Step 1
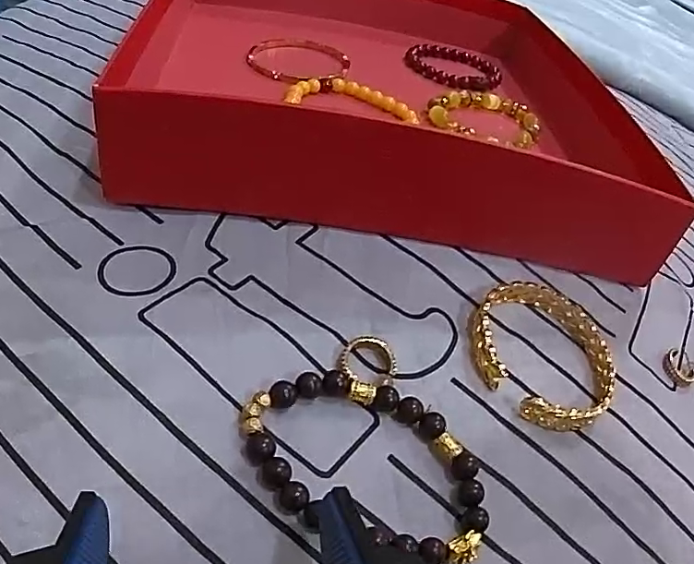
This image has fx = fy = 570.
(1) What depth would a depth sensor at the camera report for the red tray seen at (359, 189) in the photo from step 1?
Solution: Roughly 20.3 centimeters from the viewpoint.
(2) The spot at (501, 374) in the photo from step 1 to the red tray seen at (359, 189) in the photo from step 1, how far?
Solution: roughly 8.0 centimeters
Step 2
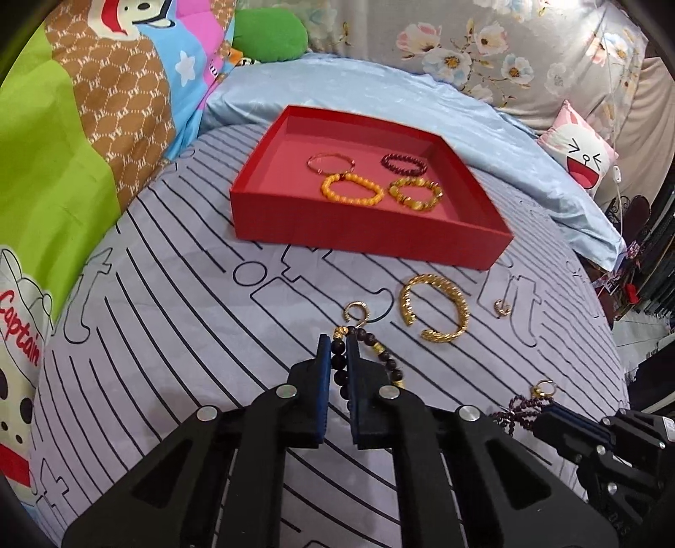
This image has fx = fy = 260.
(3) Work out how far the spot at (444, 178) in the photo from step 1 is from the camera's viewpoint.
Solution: 20.1 centimeters, roughly.
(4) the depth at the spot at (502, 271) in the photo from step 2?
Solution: Approximately 24.2 centimeters.
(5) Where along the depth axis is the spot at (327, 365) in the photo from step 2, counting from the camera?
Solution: Looks like 9.7 centimeters.
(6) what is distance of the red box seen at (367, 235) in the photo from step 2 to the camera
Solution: It's 20.2 centimeters away.
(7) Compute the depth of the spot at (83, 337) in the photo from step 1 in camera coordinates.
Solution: Somewhere near 15.7 centimeters.
